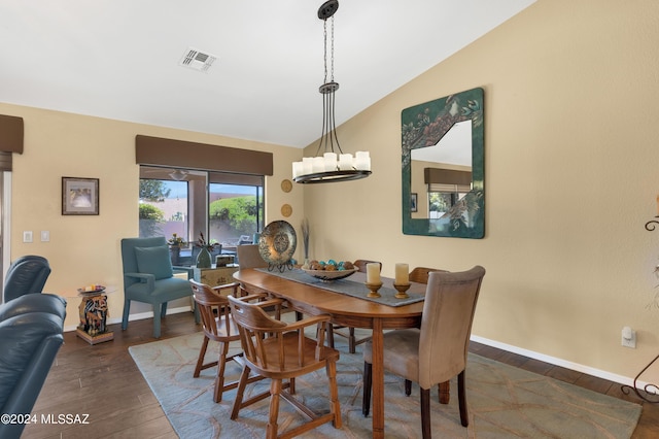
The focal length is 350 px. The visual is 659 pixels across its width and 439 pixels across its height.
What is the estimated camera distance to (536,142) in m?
3.08

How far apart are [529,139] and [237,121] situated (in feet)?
11.2

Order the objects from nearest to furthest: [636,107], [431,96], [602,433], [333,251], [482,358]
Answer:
[602,433], [636,107], [482,358], [431,96], [333,251]

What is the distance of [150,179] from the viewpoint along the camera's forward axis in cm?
458

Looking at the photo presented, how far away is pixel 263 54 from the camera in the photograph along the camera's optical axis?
10.9 feet

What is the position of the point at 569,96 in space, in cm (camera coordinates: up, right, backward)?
(102, 200, -288)

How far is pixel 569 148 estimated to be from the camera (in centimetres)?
289

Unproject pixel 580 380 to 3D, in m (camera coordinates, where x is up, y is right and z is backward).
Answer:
(-1.24, 1.93, -2.68)

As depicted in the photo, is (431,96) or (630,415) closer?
(630,415)

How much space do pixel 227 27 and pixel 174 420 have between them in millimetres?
2937

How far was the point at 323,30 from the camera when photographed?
3092 mm

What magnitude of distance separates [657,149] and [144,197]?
516 cm

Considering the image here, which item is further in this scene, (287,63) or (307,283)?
(287,63)

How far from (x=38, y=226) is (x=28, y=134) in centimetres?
95

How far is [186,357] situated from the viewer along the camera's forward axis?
10.2 ft

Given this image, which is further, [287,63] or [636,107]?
[287,63]

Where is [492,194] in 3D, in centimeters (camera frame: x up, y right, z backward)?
(25, 159, -338)

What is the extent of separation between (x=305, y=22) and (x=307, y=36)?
0.61ft

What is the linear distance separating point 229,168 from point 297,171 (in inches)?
91.4

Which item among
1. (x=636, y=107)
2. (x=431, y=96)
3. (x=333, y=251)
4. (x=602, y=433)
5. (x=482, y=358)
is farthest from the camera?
(x=333, y=251)

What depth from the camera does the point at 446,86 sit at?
372 centimetres

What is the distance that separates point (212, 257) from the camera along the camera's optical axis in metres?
5.10

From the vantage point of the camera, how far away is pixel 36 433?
2.04m
